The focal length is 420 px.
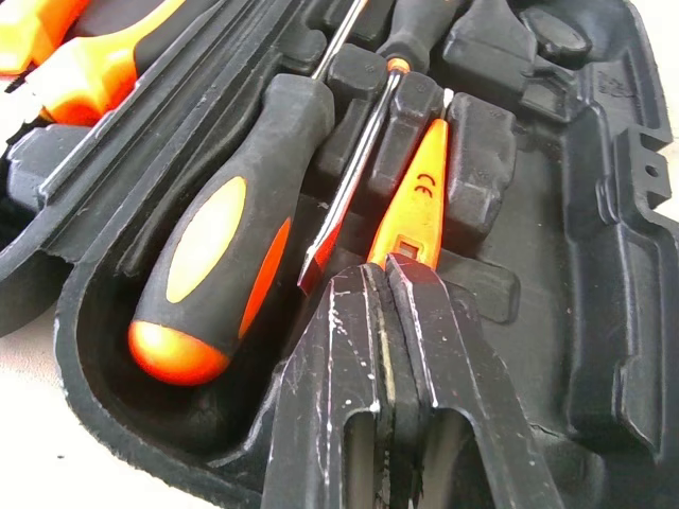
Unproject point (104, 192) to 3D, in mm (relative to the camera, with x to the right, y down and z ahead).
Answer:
(-52, -14, 91)

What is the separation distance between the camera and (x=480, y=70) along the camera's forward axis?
0.514 ft

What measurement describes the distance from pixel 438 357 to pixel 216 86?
0.297 ft

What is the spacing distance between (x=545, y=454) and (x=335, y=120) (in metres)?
0.112

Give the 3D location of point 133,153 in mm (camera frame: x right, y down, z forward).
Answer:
(-49, -24, 97)

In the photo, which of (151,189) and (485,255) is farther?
(485,255)

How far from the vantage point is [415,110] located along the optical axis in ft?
0.426

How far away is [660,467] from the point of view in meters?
0.091

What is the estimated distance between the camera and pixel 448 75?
160 millimetres

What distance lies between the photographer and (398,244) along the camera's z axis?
0.109 meters

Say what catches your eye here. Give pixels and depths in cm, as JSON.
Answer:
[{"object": "tester screwdriver", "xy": [413, 207], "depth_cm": 11.5}]

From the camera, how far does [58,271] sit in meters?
0.087

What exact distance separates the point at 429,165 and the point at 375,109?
2.6 centimetres

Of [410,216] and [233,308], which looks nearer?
[233,308]

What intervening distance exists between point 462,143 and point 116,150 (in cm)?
9.4

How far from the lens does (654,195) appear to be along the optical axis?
0.422 feet

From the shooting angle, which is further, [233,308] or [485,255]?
[485,255]

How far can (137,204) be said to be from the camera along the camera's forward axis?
0.089m
